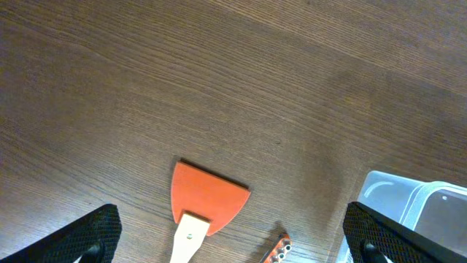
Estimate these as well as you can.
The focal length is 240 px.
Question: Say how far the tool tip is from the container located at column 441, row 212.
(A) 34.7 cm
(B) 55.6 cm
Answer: A

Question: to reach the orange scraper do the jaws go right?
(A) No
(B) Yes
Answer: A

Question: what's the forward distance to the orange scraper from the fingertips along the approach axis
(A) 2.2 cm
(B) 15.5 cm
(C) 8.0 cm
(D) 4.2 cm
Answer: B

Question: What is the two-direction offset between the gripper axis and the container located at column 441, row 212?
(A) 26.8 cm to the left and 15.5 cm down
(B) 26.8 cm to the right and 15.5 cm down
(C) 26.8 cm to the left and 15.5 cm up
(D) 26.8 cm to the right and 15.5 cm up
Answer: B

